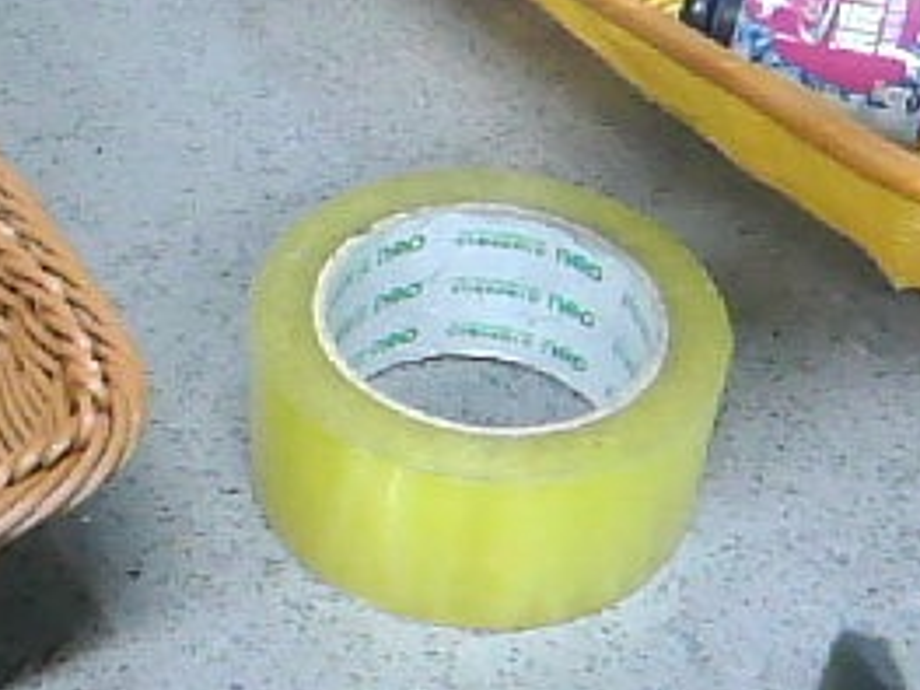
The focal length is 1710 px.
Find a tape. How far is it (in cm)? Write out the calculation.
Location: (446, 520)
Endpoints: (253, 401), (718, 401)
Apparent span = 718 - 253 = 465 px
True span ≈ 10.2 cm
Depth = focal length · true span / apparent span = 1710 · 10.2 / 465 = 37.5 cm
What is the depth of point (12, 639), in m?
0.372
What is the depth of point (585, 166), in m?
0.517
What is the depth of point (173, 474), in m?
0.412
